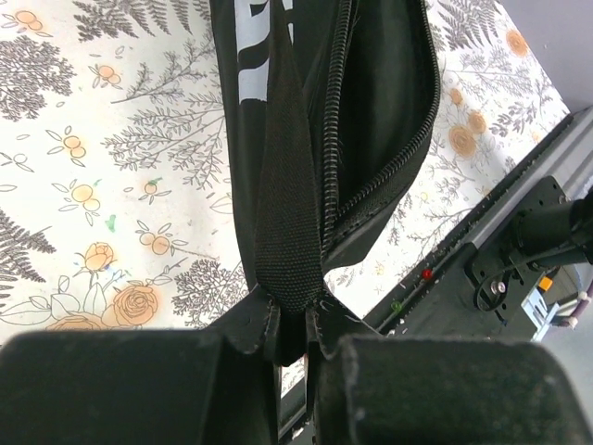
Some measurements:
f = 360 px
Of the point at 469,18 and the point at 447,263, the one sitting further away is the point at 469,18.
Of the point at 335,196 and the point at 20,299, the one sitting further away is the point at 20,299.
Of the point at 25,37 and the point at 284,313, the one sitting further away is the point at 25,37.
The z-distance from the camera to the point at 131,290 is 24 cm.
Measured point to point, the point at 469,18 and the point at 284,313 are 52 cm apart.
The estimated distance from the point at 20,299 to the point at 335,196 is 21 cm.
